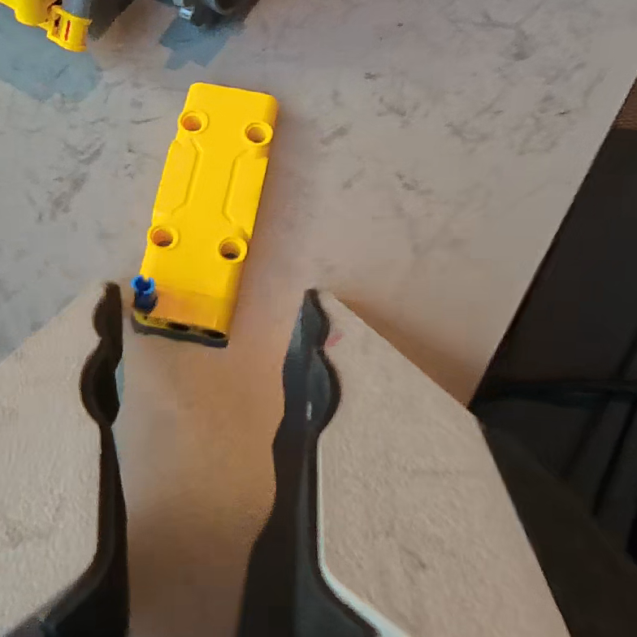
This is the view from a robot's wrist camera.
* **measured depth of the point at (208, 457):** 5.6 inches
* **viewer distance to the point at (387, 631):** 2.6 inches
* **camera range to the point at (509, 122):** 7.3 inches
